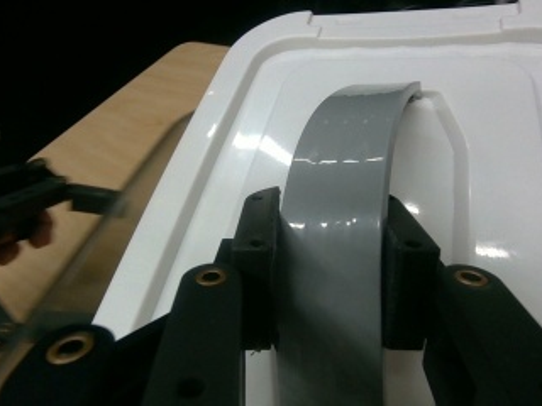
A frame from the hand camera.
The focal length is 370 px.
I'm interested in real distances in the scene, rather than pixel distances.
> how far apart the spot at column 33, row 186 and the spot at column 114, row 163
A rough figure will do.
22 cm.
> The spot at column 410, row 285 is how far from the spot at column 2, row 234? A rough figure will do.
27 cm.
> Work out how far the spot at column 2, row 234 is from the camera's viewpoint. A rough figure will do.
24 cm.
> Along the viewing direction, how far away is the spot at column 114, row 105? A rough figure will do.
57 cm.
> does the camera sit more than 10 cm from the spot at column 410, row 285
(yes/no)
No.
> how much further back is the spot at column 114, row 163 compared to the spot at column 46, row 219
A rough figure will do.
20 cm.
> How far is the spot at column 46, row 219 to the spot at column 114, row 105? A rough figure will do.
35 cm.
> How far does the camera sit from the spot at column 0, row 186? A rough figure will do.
25 cm.
